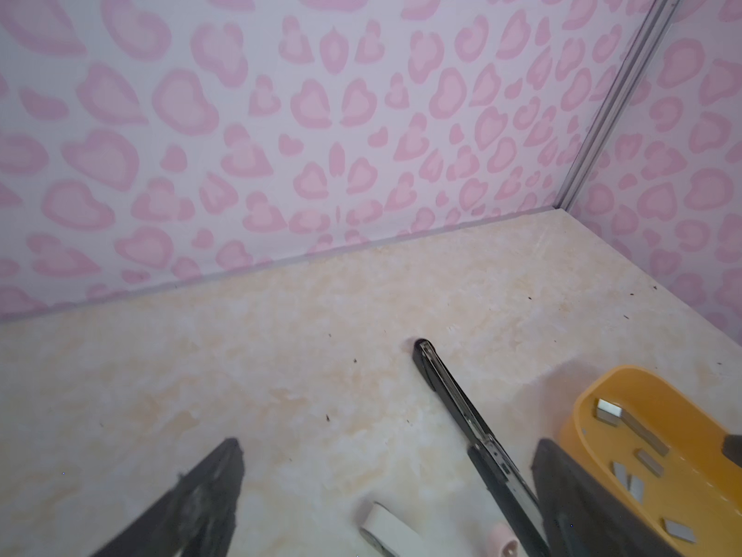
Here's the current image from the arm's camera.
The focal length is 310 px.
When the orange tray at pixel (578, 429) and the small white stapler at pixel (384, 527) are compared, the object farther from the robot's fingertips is the orange tray.
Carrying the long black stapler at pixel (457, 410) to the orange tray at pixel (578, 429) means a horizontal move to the right in the frame.
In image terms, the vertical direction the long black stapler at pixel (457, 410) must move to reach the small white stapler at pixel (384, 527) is down.
